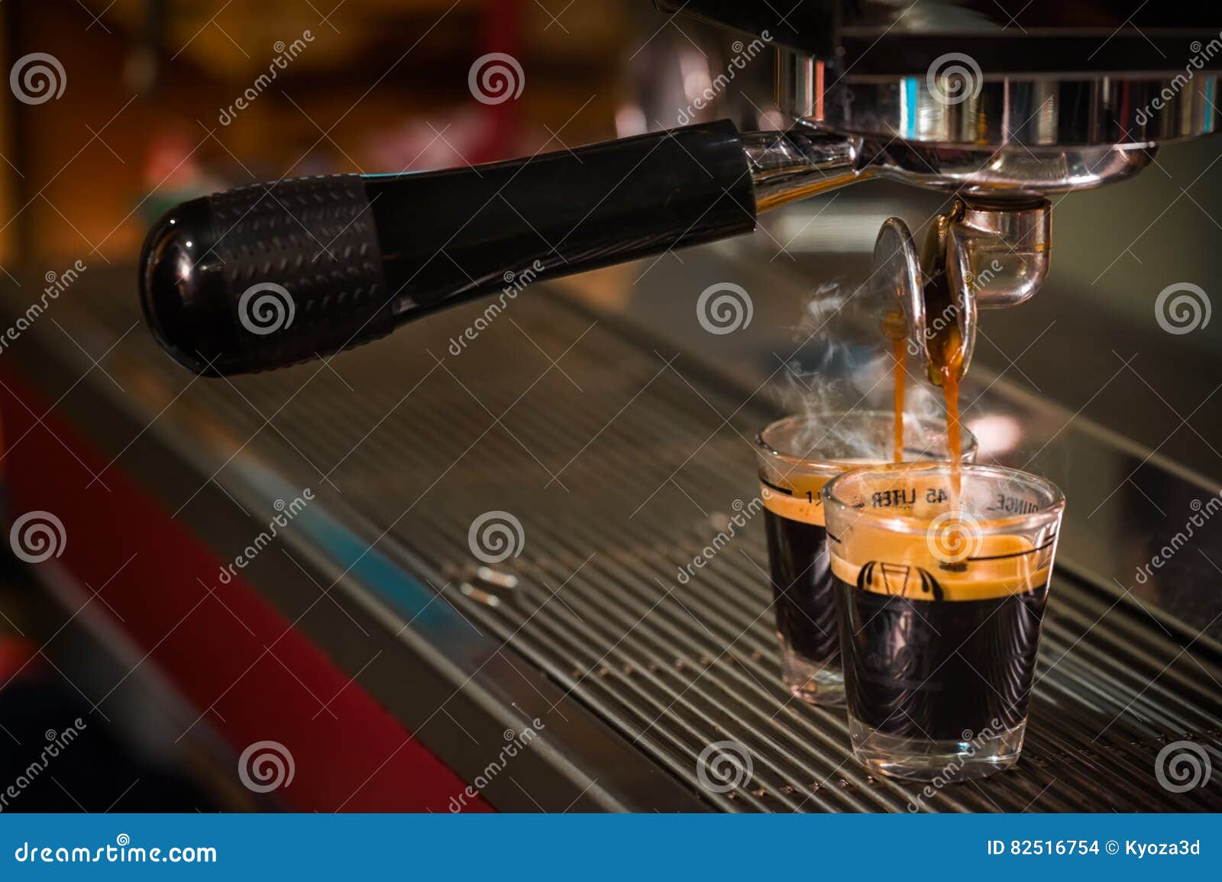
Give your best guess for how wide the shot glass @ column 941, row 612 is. My estimate is 4.2 cm.
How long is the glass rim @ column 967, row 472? Around 4.9 cm long.
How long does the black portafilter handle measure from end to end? I'd guess 11.5 cm.
